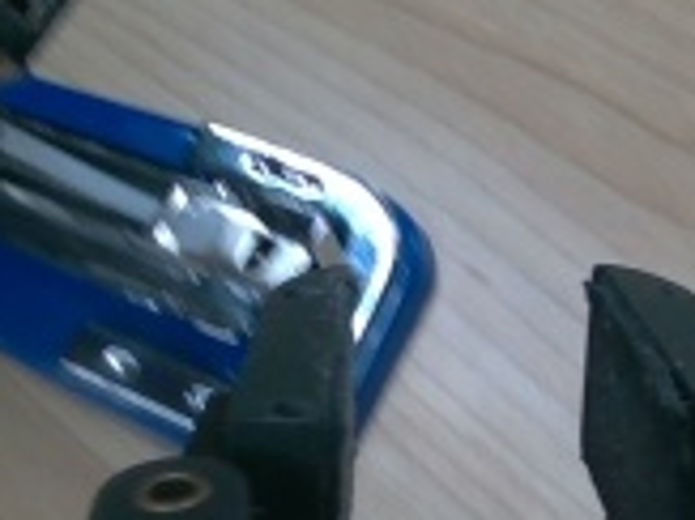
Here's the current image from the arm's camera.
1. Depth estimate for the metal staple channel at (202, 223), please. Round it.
About 16 cm.
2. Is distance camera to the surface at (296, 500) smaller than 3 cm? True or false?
False
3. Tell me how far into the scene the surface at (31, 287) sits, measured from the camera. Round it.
It's 17 cm away.
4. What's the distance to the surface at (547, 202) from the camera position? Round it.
About 18 cm from the camera.
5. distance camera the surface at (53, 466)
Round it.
It's about 17 cm away.
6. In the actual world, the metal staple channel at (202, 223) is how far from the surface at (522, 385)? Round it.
Just about 6 cm.
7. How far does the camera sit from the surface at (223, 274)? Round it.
The depth is 16 cm.
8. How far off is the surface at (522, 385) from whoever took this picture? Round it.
I'd estimate 16 cm.
